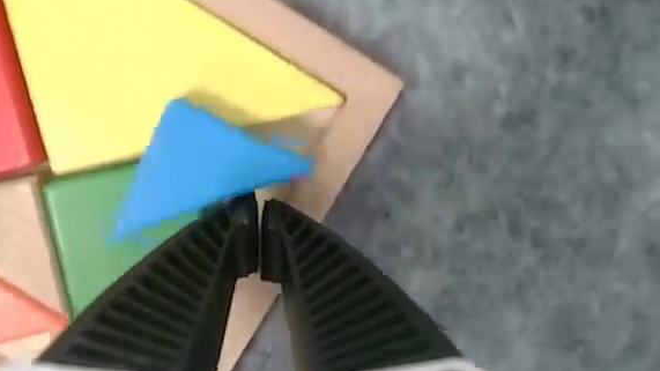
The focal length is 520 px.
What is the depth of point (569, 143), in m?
0.133
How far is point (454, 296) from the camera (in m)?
0.135
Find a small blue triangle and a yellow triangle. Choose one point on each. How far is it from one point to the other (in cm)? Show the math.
Small blue triangle: at (204, 162), depth ≈ 11.5 cm
Yellow triangle: at (116, 45), depth ≈ 11.5 cm
Difference across the image ≈ 3.2 cm
Depth difference = 11.5 − 11.5 = 0.0 cm
Total distance = √(difference across the image² + depth difference²) = √(3.2² + 0.0²) = 3.2 cm
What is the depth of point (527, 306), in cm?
13.6
